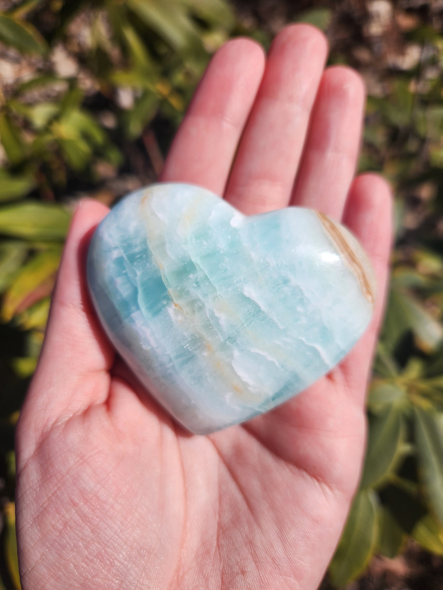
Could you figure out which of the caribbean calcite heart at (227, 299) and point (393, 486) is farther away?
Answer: Point (393, 486)
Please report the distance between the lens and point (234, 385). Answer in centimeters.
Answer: Around 14.0 cm
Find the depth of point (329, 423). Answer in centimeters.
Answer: Around 15.3 cm
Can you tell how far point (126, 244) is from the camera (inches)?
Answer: Around 5.7 in
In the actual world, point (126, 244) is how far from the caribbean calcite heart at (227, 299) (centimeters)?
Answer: Around 3.0 cm
